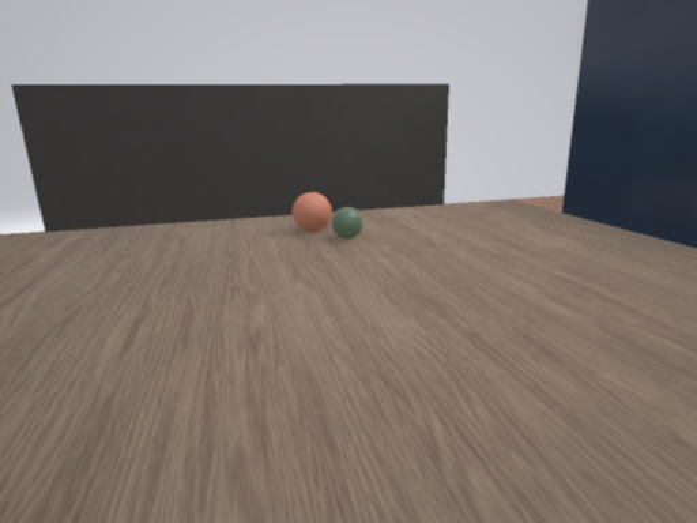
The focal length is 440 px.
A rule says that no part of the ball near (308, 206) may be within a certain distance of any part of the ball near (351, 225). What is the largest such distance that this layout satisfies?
0.8 in.
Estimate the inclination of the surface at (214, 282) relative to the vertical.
90 deg.
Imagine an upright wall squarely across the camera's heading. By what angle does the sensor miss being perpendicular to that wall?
73 deg.
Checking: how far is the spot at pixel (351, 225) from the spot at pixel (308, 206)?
3.0 in.
